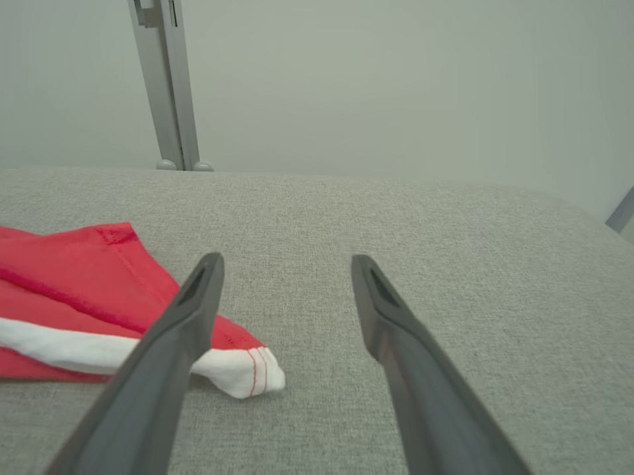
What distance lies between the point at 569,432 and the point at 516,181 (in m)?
0.64

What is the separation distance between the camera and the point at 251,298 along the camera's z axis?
0.636ft

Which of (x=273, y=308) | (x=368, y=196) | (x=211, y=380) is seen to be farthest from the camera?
(x=368, y=196)

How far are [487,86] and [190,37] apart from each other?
49.4cm

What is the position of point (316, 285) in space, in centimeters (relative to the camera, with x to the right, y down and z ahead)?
(0.0, 3.1, 21.0)

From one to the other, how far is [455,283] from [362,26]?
0.45 m

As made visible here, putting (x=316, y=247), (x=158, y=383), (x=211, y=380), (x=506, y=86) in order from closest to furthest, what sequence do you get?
(x=158, y=383) → (x=211, y=380) → (x=316, y=247) → (x=506, y=86)

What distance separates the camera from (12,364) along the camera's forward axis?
13.2cm

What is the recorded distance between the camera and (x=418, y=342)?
0.253 feet

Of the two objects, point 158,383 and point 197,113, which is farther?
point 197,113

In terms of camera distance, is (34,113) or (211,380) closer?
(211,380)

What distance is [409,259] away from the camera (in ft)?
0.80

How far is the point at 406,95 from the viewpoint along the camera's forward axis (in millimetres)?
579

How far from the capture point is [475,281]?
0.23 m

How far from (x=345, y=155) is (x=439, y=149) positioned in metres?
0.18

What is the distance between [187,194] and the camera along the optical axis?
0.28 meters

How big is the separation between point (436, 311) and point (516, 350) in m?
0.04

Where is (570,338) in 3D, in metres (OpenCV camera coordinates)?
(0.147, 0.059, 0.207)

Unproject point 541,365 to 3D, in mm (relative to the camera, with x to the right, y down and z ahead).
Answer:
(120, 69, 189)

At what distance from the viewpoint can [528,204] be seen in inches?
13.56

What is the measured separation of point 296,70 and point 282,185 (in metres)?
0.31

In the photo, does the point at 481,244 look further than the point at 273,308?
Yes

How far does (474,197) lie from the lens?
342 millimetres
